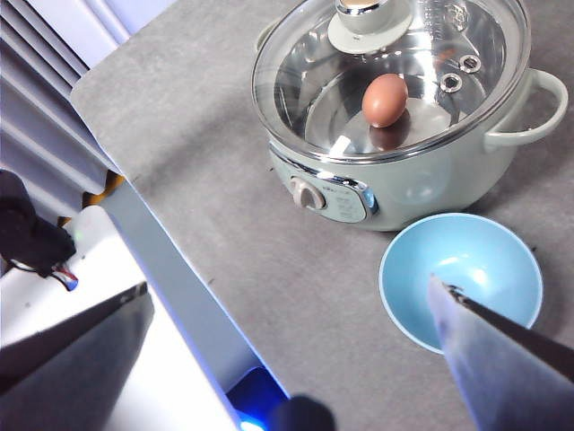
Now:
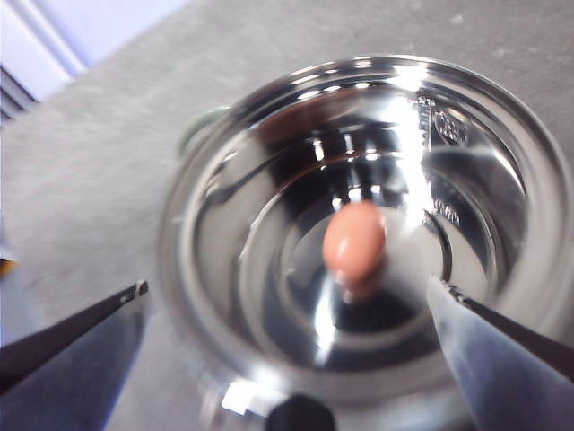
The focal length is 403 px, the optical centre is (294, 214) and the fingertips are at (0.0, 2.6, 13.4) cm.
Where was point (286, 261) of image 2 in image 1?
[336, 126]
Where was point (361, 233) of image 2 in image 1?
[390, 92]
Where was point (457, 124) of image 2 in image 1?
[462, 11]
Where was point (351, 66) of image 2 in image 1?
out of view
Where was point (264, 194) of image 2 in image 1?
[326, 77]
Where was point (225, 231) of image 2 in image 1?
[300, 94]
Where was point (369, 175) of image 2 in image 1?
[396, 67]
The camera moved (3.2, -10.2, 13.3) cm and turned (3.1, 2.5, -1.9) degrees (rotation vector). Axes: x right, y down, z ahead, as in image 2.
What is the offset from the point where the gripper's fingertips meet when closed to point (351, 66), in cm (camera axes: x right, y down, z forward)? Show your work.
In image 1: out of view, so can't triangulate
Depth ~ 28.5 cm
Right of the camera = (x - centre x) * depth / focal length = (351 - 294) * 28.5 / 403 = 4.0 cm
Down from the camera = (y - centre y) * depth / focal length = (66 - 214) * 28.5 / 403 = -10.5 cm
Offset = (right, down, depth) - fingertips = (4.0, -10.5, 28.5) - (0.0, 2.6, 13.4) = (4.0, -13.1, 15.1) cm
Between the fingers? no
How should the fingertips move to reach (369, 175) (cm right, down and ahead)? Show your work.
In image 1: (396, 67)
Lens distortion: small
Without the rotation = (396, 67) rotated by (-3.1, -2.5, 1.9) degrees = (380, 96)
Parallax in y = 96 - 175 = -79 px
Pixels from centre = 96 - 214 = -118 px
Depth = (focal length * move down - pixels from centre * move ahead) / parallax = (403 * (-10.2) - (-118) * 13.3) / (-79) = (-4110.6 - (-1569.4)) / (-79) = -2541.2 / (-79) = 32.2 cm
Right of the camera = (x - centre x) * depth / focal length = (369 - 294) * 32.2 / 403 = 6.0 cm
Down from the camera = (y - centre y) * depth / focal length = (175 - 214) * 32.2 / 403 = -3.1 cm
Offset = (right, down, depth) - fingertips = (6.0, -3.1, 32.2) - (0.0, 2.6, 13.4) = (6.0, -5.7, 18.8) cm
Between the fingers? no
